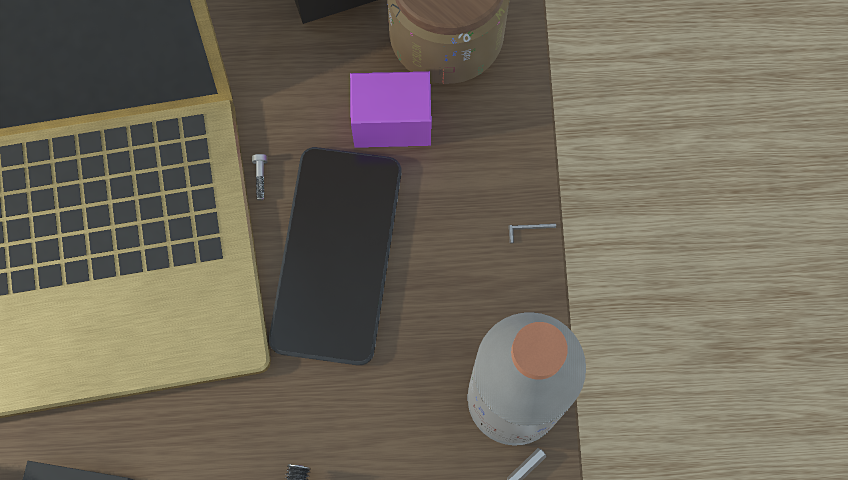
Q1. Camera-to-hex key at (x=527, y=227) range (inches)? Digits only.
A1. 34.9

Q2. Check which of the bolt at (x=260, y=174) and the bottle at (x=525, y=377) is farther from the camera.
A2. bolt

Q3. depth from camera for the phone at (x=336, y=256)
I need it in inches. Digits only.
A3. 34.5

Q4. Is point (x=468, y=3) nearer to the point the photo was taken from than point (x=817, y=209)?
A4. yes

